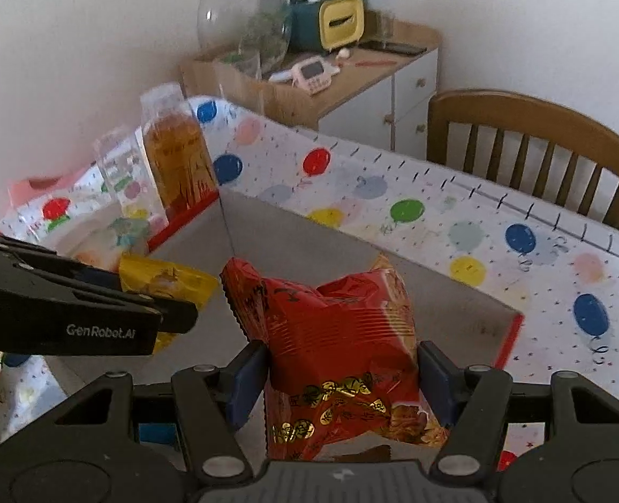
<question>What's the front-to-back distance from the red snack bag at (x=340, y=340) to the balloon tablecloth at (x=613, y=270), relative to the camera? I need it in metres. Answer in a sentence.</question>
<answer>It's 0.231 metres farther away.</answer>
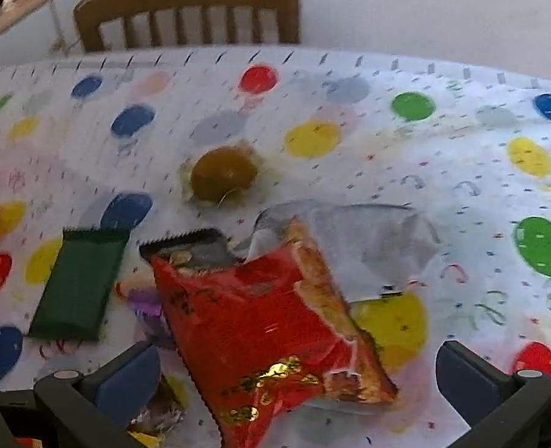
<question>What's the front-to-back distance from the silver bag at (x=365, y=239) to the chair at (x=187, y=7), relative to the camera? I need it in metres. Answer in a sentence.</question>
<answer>It's 0.516 metres farther away.</answer>
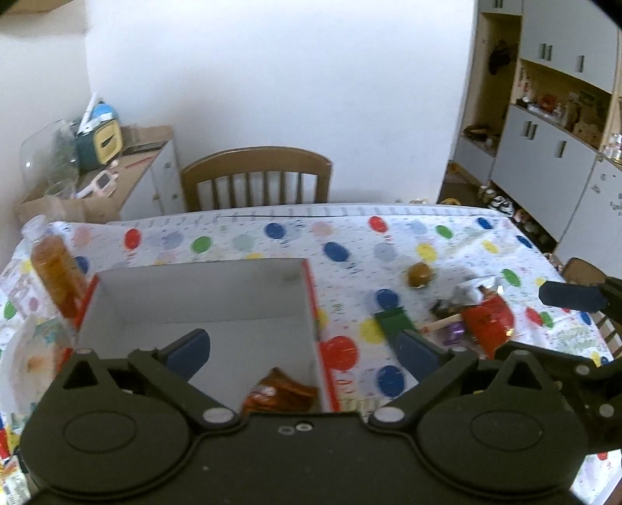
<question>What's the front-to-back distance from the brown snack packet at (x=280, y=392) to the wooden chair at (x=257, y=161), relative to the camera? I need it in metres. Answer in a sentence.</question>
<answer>It's 0.547 metres farther away.</answer>
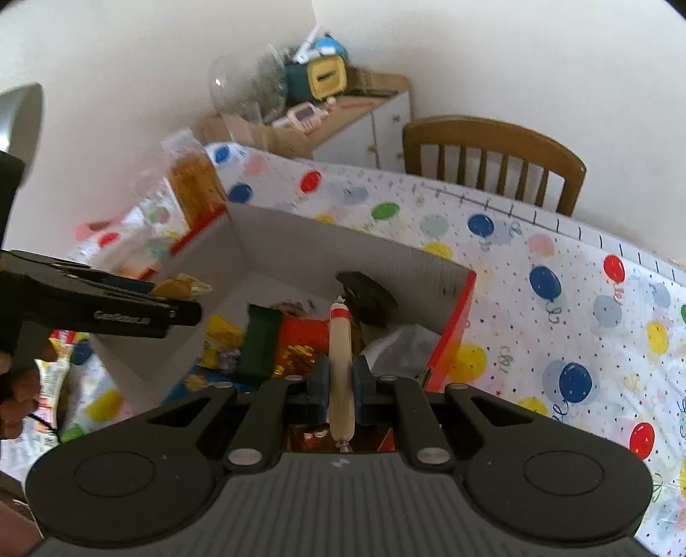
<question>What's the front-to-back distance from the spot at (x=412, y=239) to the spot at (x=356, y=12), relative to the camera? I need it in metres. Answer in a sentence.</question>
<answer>It's 0.396 metres farther away.</answer>
